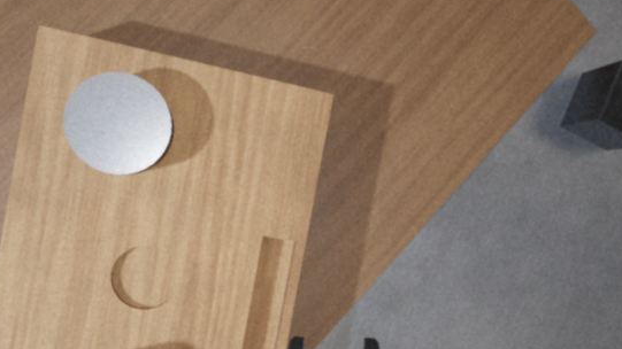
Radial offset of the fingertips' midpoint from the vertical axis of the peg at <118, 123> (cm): 10.6
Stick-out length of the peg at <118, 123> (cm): 1.5
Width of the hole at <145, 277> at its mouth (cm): 3.2
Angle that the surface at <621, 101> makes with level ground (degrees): 0
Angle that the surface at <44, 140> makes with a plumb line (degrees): 90
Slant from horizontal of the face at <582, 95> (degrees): 90
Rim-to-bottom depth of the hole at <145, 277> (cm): 0.3
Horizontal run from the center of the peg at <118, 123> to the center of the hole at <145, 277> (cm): 7.5
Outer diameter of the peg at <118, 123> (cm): 4.7
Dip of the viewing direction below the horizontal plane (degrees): 80
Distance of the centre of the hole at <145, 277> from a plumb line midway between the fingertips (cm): 6.8
